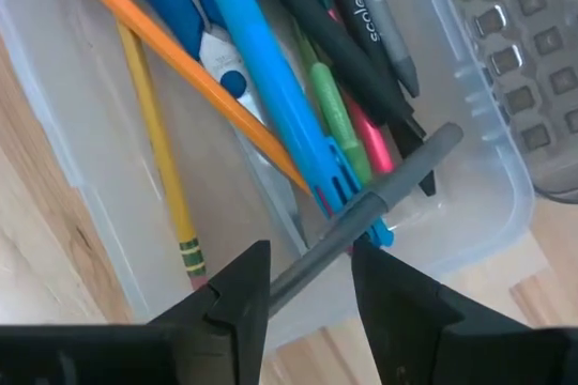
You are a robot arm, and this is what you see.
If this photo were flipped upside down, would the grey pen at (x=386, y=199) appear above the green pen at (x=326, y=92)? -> yes
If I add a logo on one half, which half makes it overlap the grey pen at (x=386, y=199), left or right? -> right
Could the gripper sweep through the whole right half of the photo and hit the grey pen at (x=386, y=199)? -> yes
